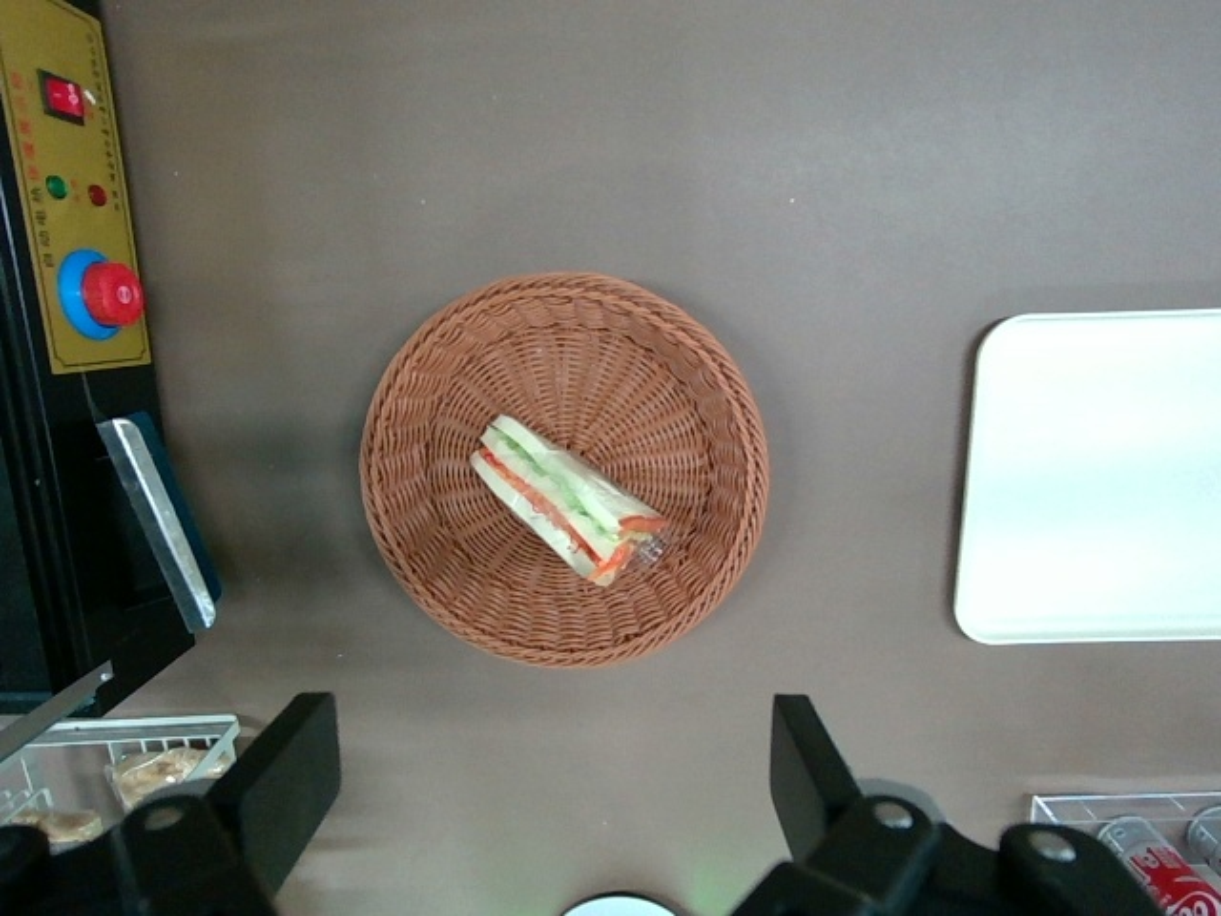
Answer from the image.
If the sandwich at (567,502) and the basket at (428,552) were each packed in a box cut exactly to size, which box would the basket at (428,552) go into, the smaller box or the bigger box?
the bigger box

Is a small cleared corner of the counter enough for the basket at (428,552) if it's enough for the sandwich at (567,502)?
no

